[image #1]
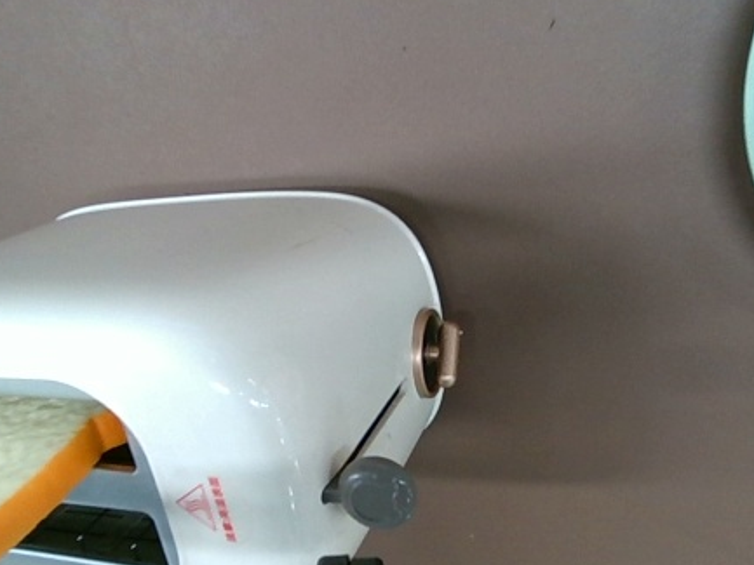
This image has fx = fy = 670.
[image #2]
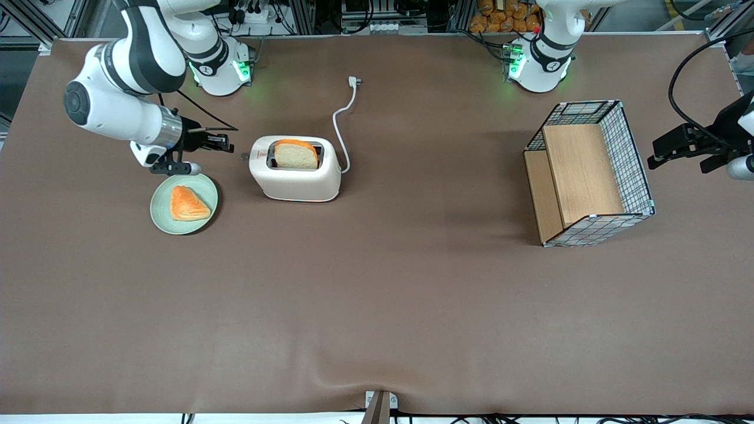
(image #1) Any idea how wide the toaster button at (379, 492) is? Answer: 2.4 cm
